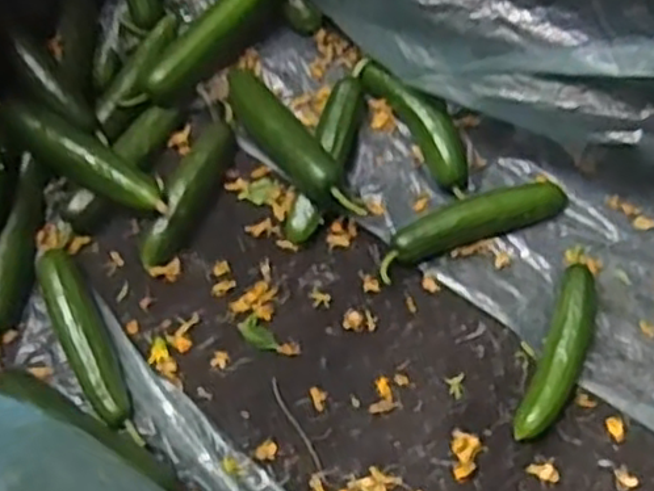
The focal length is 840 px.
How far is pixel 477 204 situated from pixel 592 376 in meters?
0.168

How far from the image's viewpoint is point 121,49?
786 mm

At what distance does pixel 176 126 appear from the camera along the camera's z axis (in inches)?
30.37

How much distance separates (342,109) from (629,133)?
0.241 meters

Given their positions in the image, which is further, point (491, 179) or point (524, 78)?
point (491, 179)

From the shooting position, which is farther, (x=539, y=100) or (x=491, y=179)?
(x=491, y=179)

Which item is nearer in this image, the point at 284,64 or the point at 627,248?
the point at 627,248

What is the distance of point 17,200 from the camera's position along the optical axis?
28.49 inches

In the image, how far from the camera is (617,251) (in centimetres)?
71.7

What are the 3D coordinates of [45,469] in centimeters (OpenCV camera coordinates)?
(-9.6, 7.6, 28.4)

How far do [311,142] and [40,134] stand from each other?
8.99 inches

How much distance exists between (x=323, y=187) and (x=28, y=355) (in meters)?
0.289

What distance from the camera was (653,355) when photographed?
0.680m

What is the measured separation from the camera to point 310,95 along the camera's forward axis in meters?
0.789

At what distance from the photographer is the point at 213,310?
28.13 inches

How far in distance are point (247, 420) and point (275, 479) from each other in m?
0.053

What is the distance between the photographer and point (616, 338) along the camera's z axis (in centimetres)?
69.0

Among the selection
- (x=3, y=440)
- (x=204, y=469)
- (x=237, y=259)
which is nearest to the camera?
(x=3, y=440)

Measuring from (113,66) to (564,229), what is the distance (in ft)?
1.429

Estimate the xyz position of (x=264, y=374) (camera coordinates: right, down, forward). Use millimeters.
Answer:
(-52, 107, 695)

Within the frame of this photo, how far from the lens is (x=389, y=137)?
2.508 ft

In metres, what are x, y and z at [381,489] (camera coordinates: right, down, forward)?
(0.043, 0.191, 0.653)

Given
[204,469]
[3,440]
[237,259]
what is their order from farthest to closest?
[237,259], [204,469], [3,440]
